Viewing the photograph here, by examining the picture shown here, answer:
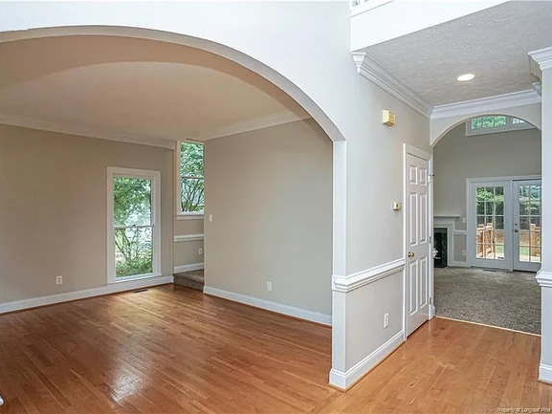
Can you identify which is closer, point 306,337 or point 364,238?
point 364,238

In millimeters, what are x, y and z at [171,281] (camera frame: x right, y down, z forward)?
(-1872, 1345, 6357)

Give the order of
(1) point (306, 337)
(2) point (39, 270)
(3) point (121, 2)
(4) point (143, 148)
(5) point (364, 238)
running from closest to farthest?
1. (3) point (121, 2)
2. (5) point (364, 238)
3. (1) point (306, 337)
4. (2) point (39, 270)
5. (4) point (143, 148)

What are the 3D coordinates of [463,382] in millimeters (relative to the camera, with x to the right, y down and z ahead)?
(1454, 1363, 2646)

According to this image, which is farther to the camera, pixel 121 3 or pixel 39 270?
pixel 39 270

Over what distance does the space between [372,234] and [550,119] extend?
164 centimetres

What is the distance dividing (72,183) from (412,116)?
15.6 feet

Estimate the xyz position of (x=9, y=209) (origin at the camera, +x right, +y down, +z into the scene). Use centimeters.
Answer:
(-346, 4, 466)

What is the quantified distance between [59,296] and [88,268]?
0.52m

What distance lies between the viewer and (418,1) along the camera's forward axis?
7.52ft

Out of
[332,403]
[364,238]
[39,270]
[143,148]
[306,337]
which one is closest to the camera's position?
[332,403]

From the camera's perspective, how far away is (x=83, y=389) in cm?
265

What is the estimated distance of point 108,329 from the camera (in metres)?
3.95

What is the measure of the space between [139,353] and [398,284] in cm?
256

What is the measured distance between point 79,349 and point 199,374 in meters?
1.36

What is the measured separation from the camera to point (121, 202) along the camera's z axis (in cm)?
580

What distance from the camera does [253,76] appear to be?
122 inches

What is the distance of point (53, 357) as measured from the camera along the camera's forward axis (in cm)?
324

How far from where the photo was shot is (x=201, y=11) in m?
1.76

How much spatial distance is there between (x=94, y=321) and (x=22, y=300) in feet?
4.43

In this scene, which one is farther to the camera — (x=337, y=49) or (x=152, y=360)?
(x=152, y=360)

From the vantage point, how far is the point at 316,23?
2.38 m

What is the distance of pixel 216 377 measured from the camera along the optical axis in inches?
111
